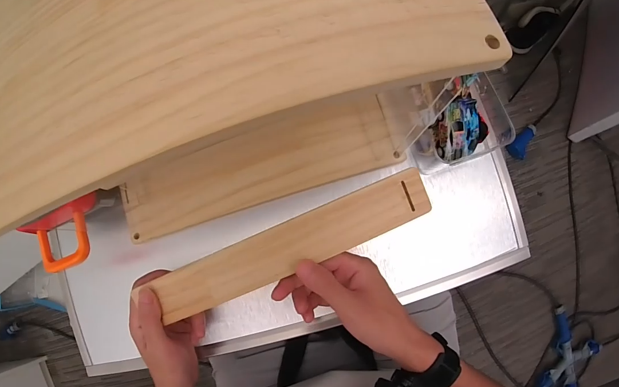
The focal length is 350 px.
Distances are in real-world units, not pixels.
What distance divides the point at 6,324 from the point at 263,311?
136.1 cm

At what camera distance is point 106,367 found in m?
0.359

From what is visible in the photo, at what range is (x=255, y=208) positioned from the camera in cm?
37.5

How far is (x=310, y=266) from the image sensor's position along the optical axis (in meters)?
0.290

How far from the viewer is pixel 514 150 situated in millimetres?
994

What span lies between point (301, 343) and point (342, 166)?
0.937ft

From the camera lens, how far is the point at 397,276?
0.366m

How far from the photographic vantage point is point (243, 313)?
1.188 ft

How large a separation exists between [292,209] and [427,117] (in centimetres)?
17.3

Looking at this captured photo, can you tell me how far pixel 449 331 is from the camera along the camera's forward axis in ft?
1.658

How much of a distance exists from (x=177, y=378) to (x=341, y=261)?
19.7 cm

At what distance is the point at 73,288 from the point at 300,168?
1.211 ft

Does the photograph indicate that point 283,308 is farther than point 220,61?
Yes

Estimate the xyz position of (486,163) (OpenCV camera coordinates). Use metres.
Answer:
(0.205, -0.038, 0.373)

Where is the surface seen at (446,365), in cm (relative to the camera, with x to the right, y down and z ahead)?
(13.4, 15.9, 28.7)

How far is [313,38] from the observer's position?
0.456 ft

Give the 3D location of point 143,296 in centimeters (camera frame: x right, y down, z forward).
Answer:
(-15.1, 9.2, 28.6)

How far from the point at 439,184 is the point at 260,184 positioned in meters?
0.196

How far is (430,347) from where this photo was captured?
11.52 inches
